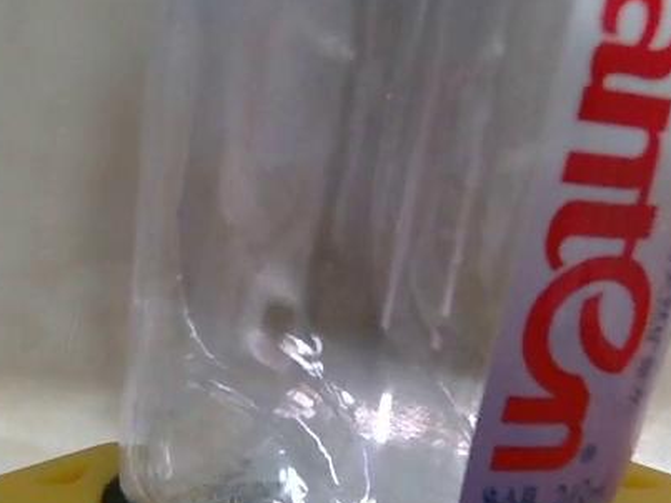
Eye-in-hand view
Where along the depth axis is pixel (54,372), counting from the camera, in cm?
=> 10.9 centimetres
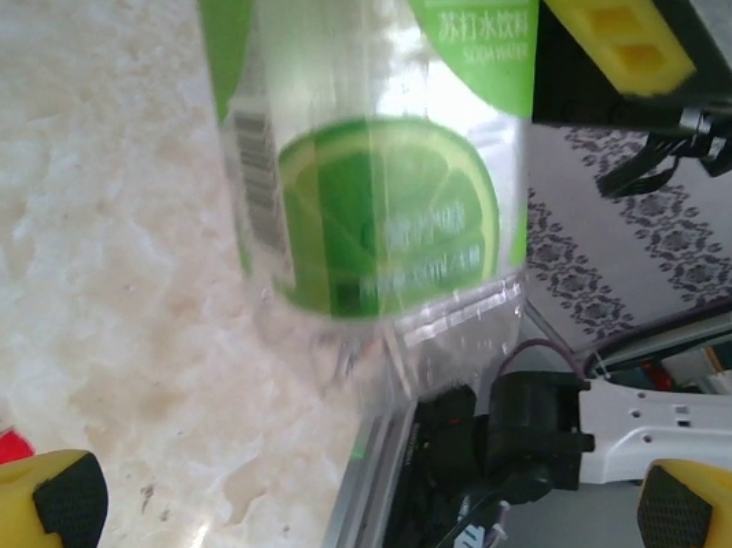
Where along the depth axis is pixel (552,117), counting from the camera, in cm?
=> 15.9 centimetres
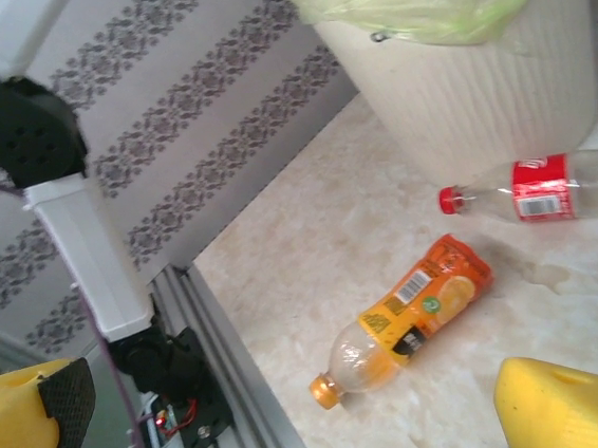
Where along the depth axis is pixel (316,269), counting from the camera, in cm?
=> 56.9 centimetres
